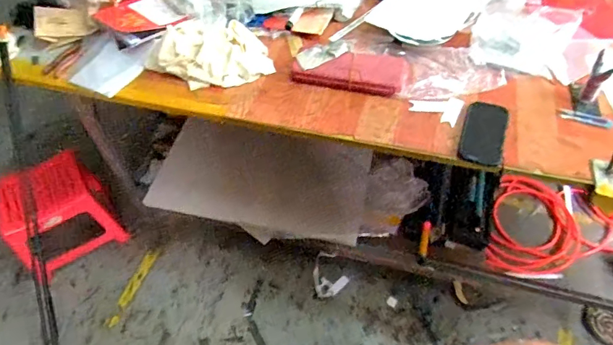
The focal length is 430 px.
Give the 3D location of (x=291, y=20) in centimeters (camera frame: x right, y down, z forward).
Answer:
(-3.7, -37.5, 106.5)

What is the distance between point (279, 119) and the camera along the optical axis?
90.7 cm

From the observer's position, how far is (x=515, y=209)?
152.5 cm

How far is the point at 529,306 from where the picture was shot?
4.058ft

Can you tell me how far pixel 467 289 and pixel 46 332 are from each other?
4.106 feet

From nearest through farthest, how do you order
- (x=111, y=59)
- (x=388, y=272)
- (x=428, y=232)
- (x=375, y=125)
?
1. (x=375, y=125)
2. (x=111, y=59)
3. (x=428, y=232)
4. (x=388, y=272)

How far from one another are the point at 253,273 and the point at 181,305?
24.5 cm

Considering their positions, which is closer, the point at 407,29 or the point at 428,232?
the point at 407,29

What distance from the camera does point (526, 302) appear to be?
123.7cm

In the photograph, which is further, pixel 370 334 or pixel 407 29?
pixel 370 334

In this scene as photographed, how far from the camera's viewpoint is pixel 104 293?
54.75 inches

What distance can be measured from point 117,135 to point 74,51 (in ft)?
1.292

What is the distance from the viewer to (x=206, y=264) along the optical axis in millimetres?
1432

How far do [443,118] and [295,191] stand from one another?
0.559 meters

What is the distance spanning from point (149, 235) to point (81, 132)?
405mm

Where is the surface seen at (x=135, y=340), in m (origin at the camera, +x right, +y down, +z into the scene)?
(-0.521, 0.511, 1.308)

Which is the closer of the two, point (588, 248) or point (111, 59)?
point (111, 59)

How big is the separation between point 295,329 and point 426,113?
0.792 metres

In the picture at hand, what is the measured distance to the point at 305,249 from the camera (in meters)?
1.446

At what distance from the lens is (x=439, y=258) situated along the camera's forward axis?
1.312 metres

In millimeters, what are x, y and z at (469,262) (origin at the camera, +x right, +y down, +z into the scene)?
(491, 270, 1294)

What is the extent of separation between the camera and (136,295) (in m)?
1.376

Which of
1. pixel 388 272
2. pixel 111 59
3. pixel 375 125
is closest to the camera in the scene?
pixel 375 125
